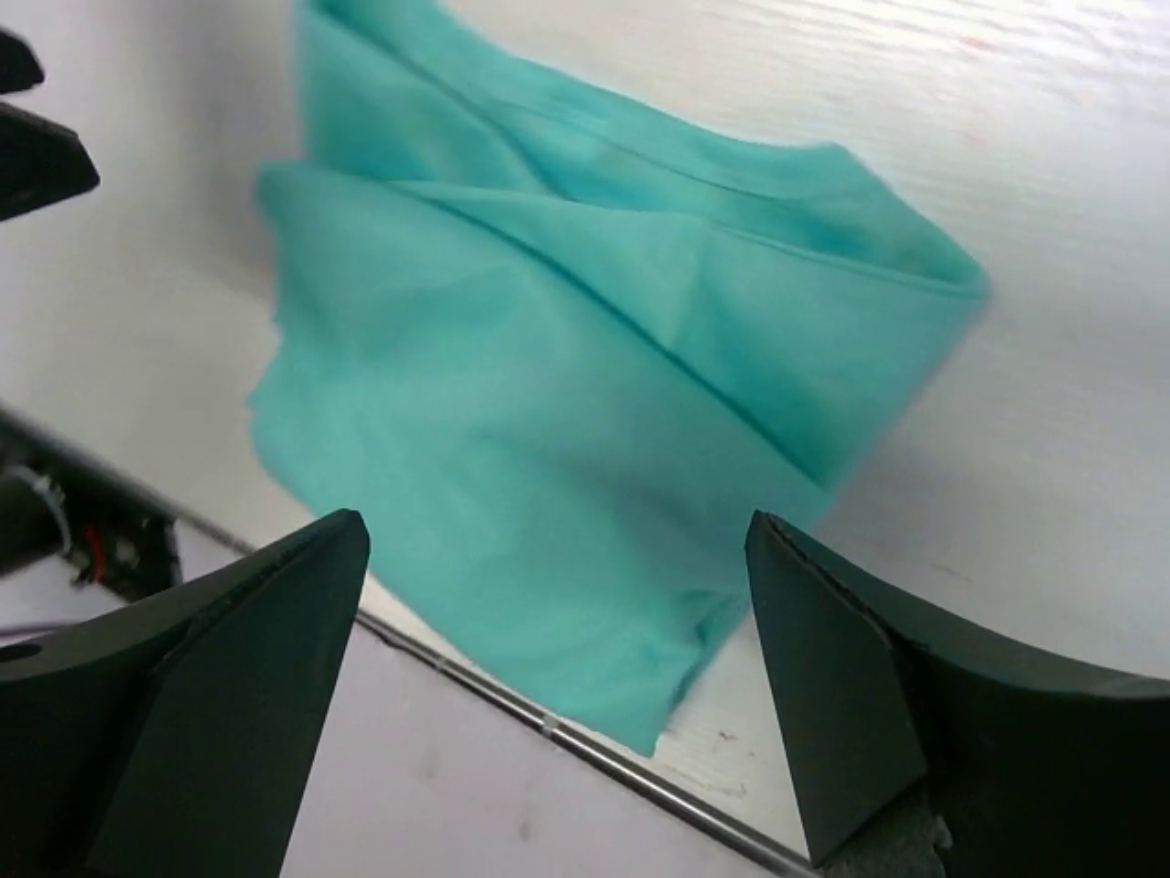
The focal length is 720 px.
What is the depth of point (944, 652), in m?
0.079
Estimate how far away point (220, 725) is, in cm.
9.2
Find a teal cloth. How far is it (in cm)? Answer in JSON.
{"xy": [591, 328], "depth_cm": 21.9}
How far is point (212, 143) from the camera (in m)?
0.303
